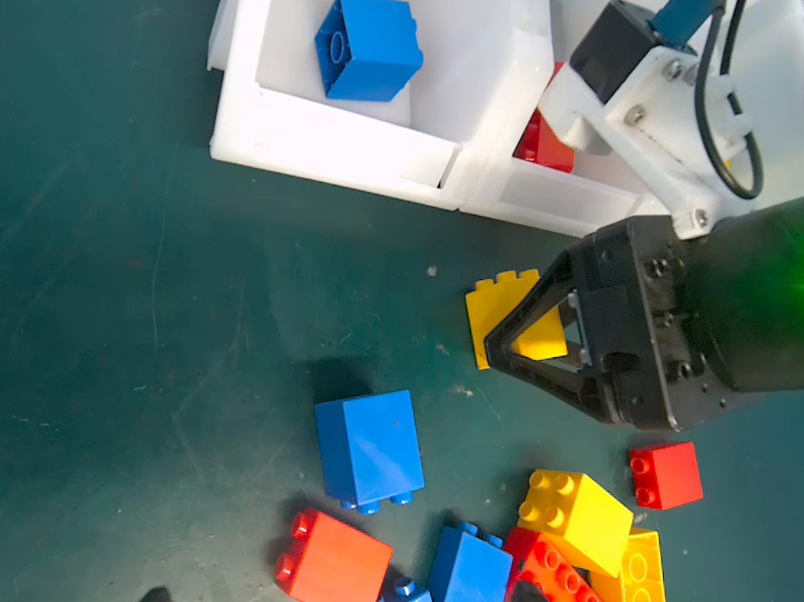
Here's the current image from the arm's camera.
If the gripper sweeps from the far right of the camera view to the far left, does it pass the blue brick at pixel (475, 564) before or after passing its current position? before
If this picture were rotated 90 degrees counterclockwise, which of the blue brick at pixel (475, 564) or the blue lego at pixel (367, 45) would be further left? the blue lego
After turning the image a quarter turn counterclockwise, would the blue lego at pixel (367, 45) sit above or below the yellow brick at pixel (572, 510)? below
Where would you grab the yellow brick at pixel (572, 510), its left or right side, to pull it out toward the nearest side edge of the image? right
